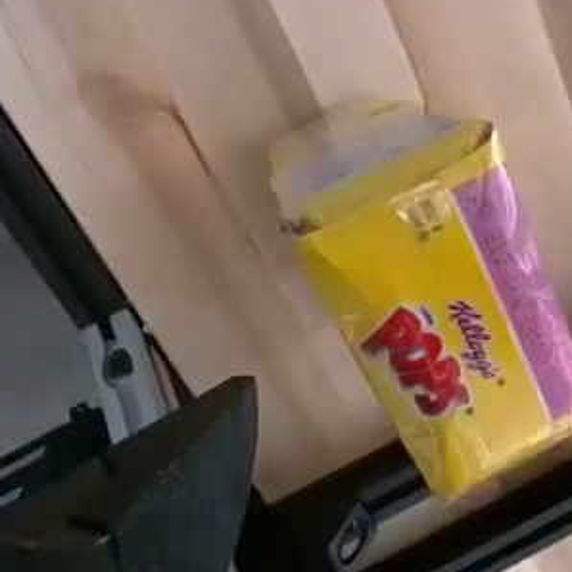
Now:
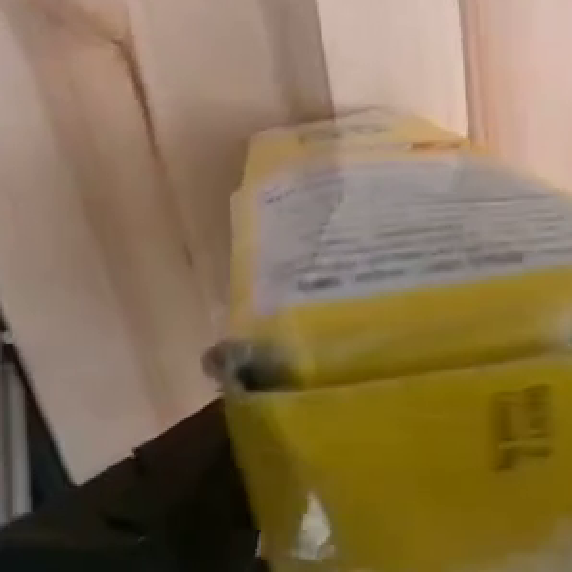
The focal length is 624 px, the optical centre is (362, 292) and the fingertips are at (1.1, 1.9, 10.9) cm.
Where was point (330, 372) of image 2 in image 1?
[331, 218]
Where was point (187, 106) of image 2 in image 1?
[223, 139]
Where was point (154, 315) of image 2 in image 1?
[238, 291]
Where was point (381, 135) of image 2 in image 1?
[350, 115]
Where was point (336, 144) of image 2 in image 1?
[325, 130]
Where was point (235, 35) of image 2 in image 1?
[241, 82]
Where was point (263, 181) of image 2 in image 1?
[284, 164]
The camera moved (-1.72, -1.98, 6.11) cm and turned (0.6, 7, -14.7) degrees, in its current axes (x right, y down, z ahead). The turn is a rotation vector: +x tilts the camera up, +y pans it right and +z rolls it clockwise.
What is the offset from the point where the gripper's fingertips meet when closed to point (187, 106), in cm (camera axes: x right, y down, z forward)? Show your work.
Same point in image 1: (223, 139)
Lens distortion: small
Corrected for the turn = (223, 139) rotated by (-0.6, -7, 14.7) degrees = (186, 100)
Parallax in y = 100 - 106 = -6 px, too small to triangulate
Depth by eye ≈ 15.1 cm
Right of the camera = (x - centre x) × depth / focal length = (187 - 362) × 15.1 / 624 = -4.2 cm
Down from the camera = (y - centre y) × depth / focal length = (106 - 292) × 15.1 / 624 = -4.5 cm
Offset = (right, down, depth) - fingertips = (-4.2, -4.5, 15.1) - (1.1, 1.9, 10.9) = (-5.3, -6.4, 4.2) cm
Would closing now pinch that exact spot? no
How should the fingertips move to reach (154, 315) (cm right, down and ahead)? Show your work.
Same point in image 1: (238, 291)
Lens distortion: small
Corrected for the turn = (238, 291) rotated by (-0.6, -7, 14.7) degrees = (161, 255)
Parallax in y = 255 - 315 = -60 px
Pixels from centre = 255 - 292 = -37 px
Depth = (focal length × move down - pixels from centre × move ahead) / parallax = (624 × (-1.98) - (-37) × 6.11) / (-60) = (-1235.52 - (-226.07)) / (-60) = -1009.45 / (-60) = 16.8 cm
Right of the camera = (x - centre x) × depth / focal length = (154 - 362) × 16.8 / 624 = -5.6 cm
Down from the camera = (y - centre y) × depth / focal length = (315 - 292) × 16.8 / 624 = 0.6 cm
Offset = (right, down, depth) - fingertips = (-5.6, 0.6, 16.8) - (1.1, 1.9, 10.9) = (-6.7, -1.3, 5.9) cm
Would closing now pinch that exact spot? no
